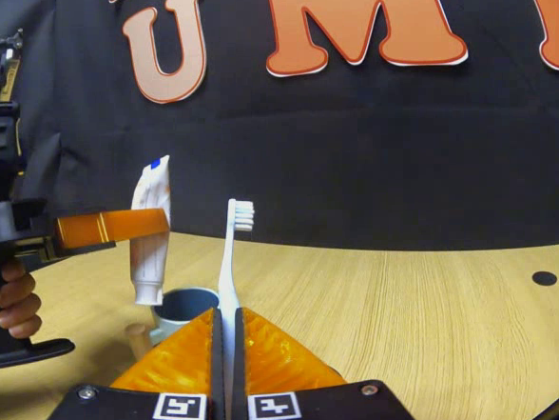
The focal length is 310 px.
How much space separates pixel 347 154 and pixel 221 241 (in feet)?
1.35

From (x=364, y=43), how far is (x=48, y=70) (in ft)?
3.17

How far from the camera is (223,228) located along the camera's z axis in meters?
0.79

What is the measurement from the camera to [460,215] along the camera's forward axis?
1.654 feet

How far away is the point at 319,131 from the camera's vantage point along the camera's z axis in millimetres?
549

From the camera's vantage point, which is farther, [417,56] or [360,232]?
[360,232]

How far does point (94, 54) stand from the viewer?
68.7cm

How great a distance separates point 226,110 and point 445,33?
0.47m

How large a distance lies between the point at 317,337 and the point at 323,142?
380mm

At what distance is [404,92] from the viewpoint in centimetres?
44.7

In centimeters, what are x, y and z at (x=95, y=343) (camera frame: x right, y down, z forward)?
(-26.2, 24.1, 35.9)

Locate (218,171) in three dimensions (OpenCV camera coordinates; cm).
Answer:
(-14.3, -10.1, 69.9)

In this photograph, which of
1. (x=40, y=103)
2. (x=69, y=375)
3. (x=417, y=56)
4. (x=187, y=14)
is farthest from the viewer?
(x=40, y=103)

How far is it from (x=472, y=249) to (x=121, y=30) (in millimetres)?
1064

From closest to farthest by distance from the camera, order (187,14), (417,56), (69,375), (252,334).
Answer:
(252,334), (69,375), (417,56), (187,14)

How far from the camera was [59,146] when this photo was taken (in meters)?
0.80

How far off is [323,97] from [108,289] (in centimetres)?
59.5

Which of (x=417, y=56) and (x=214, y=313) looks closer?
(x=214, y=313)

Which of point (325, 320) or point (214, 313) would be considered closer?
point (214, 313)

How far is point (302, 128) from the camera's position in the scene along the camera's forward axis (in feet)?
1.83

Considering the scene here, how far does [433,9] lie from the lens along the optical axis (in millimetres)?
342

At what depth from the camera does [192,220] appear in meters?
0.81

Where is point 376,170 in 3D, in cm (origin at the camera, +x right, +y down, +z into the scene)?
(18.1, -7.8, 53.8)
